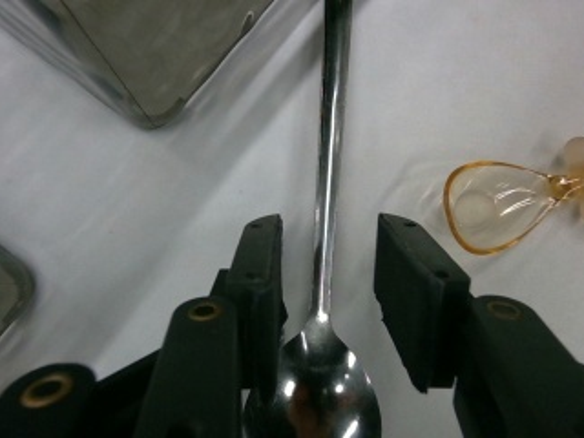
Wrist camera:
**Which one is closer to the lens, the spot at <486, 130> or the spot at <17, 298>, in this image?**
spot at <17, 298>

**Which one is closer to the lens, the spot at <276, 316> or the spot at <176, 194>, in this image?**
spot at <276, 316>

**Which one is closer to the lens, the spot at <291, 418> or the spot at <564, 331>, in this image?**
spot at <291, 418>

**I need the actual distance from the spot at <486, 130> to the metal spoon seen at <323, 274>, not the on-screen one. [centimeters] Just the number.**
7.3

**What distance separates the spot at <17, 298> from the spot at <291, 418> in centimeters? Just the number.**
8.0

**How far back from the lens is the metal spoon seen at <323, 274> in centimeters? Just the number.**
11.1

